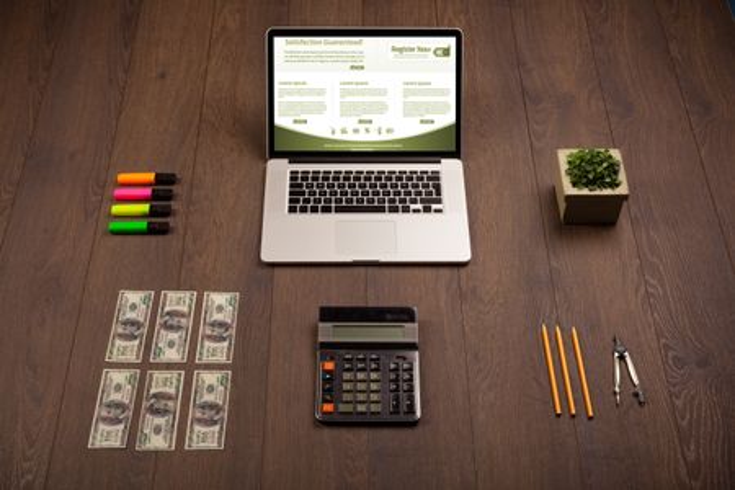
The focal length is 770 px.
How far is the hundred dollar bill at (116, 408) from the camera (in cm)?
123.9
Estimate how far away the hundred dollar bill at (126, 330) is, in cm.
132.4
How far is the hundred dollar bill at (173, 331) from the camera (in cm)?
132.2
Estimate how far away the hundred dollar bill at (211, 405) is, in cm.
123.7
